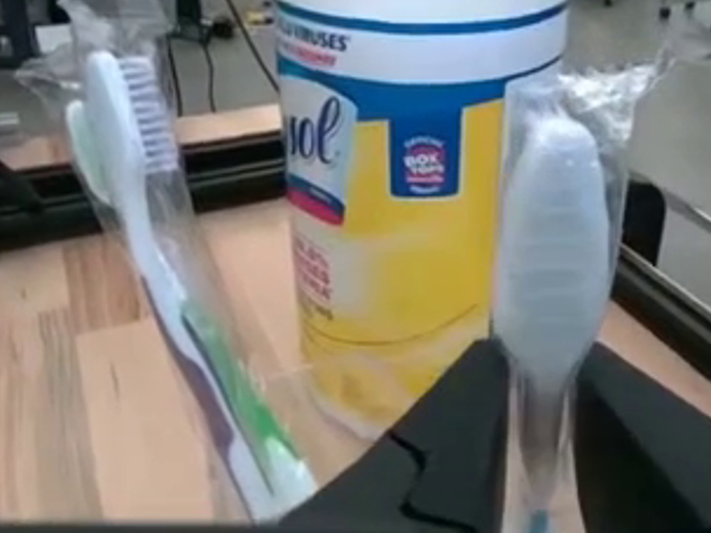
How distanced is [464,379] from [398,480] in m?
0.025

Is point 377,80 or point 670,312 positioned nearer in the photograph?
point 377,80

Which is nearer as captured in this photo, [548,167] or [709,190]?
[548,167]

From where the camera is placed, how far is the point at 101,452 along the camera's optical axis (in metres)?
0.338

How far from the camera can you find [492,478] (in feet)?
0.244

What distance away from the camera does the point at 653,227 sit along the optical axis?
1.524 ft

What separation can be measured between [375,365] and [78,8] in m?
0.172

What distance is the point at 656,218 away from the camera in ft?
1.511

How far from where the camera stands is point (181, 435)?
0.343 m

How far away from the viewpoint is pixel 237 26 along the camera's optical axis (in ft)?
12.901

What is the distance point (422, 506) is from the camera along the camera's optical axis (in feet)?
0.203

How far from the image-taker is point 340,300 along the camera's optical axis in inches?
11.63

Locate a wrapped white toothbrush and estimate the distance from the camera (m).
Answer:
(553,262), 0.088 m

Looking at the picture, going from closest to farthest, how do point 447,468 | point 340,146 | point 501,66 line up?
point 447,468, point 501,66, point 340,146

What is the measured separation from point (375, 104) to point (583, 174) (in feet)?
0.559

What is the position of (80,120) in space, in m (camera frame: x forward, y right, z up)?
(0.229, -0.078, 0.042)

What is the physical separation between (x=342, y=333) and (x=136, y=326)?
0.155 metres

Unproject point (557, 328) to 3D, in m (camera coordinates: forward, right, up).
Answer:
(0.092, 0.025, -0.008)
